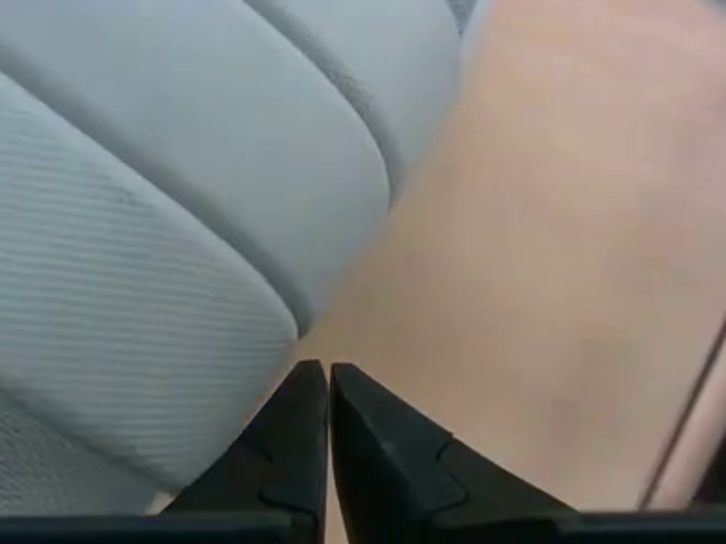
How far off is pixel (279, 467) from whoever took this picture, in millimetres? Maybe 67 millimetres.
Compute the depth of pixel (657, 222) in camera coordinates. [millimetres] Roughly 145 millimetres from the viewpoint.
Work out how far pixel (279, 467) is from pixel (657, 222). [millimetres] Close to 114 millimetres.
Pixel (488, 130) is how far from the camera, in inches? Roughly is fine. I'd estimate 5 inches.
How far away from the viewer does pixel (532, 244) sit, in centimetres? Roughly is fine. 14 centimetres.
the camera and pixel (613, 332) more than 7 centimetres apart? yes
